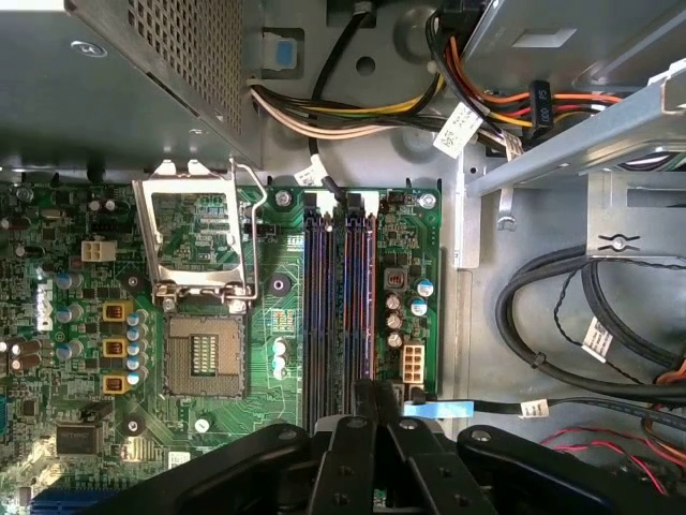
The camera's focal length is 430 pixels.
point <252, 326> observed depth	21.6 cm
point <53, 309> depth estimate	21.7 cm
depth at point <232, 465>	9.1 cm
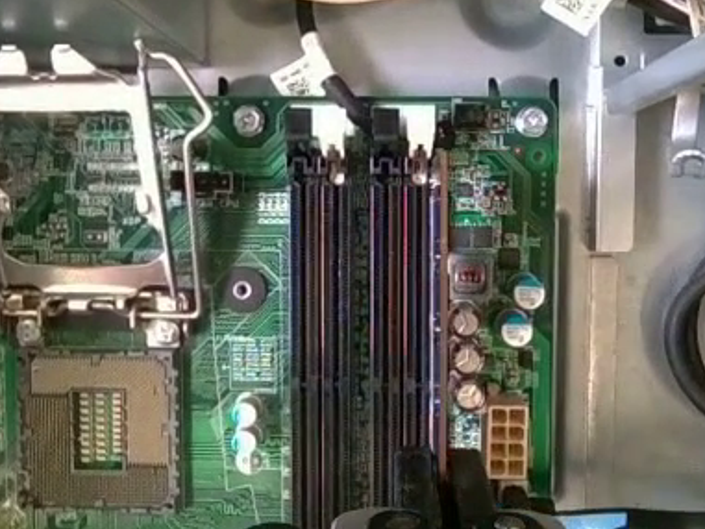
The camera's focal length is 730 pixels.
point <47, 126> observed depth	19.0 cm
point <130, 104> depth estimate	16.7 cm
depth at point <289, 405>	18.8 cm
